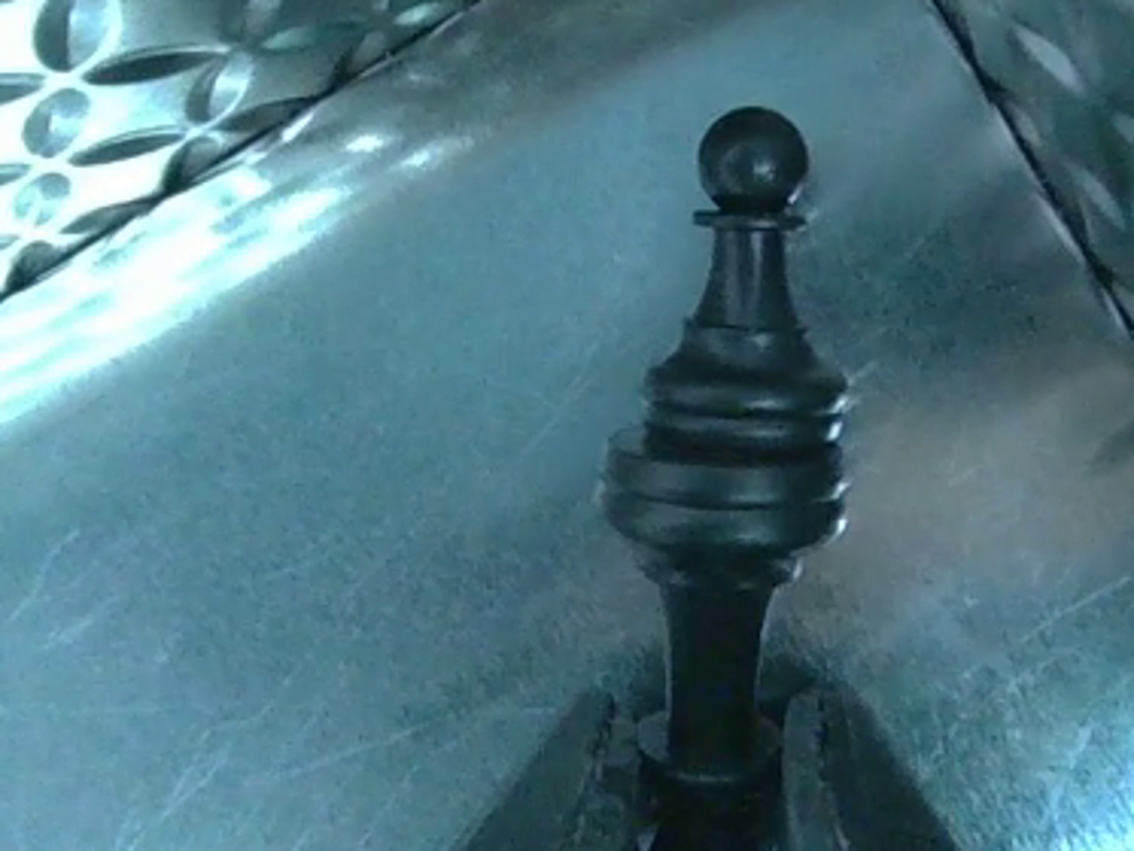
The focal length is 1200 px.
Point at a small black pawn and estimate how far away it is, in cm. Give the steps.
Location: (722, 490)
Edge pixels: (618, 530), (837, 530)
Size in the image = 837 − 618 = 219 px
Actual size ≈ 1.6 cm
Depth = focal length × actual size / size in the image = 1200 × 1.6 / 219 = 8.8 cm
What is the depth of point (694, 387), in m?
0.09
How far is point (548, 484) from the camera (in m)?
0.10
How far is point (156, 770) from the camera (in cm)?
10.7
